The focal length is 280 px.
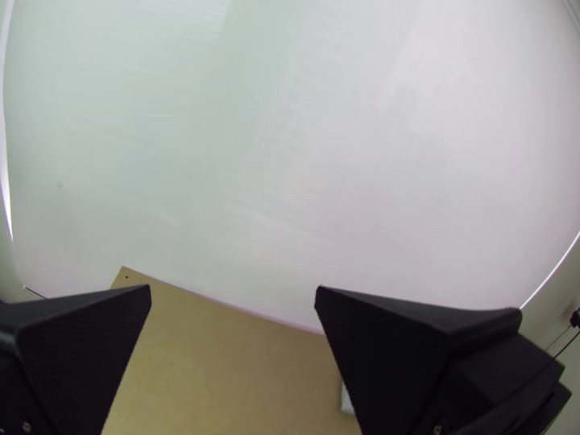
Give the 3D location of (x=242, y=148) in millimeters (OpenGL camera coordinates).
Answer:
(-75, 114, -446)

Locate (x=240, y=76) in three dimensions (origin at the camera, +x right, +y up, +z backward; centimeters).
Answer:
(-6.7, 21.5, -38.0)

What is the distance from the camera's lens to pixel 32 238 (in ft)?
1.69

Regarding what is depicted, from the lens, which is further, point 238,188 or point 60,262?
point 60,262

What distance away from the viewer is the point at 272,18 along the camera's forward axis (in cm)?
33.4

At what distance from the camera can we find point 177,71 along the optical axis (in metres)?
0.36

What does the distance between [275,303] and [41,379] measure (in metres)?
0.65

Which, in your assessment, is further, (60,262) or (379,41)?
(60,262)

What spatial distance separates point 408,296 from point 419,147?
0.41m

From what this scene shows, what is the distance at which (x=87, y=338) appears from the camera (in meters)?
0.05

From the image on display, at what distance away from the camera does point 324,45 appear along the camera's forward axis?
0.36 m

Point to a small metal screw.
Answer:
(26, 428)

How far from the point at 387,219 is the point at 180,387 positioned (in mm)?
519

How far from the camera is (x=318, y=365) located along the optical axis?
63.1 cm

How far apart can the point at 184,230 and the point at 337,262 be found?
328mm

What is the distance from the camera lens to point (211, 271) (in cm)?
59.0

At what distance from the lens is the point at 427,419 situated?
0.151 ft

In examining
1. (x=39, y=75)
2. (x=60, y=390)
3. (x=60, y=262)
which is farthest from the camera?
(x=60, y=262)
